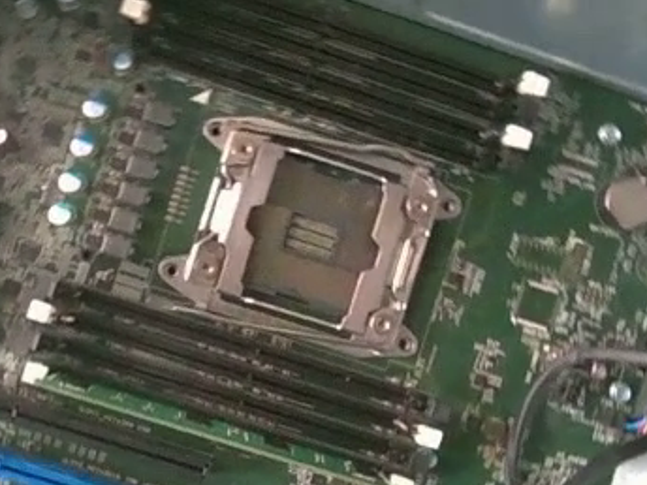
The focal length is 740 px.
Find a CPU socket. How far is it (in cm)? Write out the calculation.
Location: (315, 224)
Edges: (207, 201), (417, 266)
Size in pixels = sqrt((417 - 207)^2 + (266 - 201)^2) = 220 px
Physical size ≈ 8.4 cm
Distance from the camera = focal length * physical size / size in pixels = 740 * 8.4 / 220 = 28.3 cm
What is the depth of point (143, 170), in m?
0.278
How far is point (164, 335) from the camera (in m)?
0.286
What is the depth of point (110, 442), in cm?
27.5
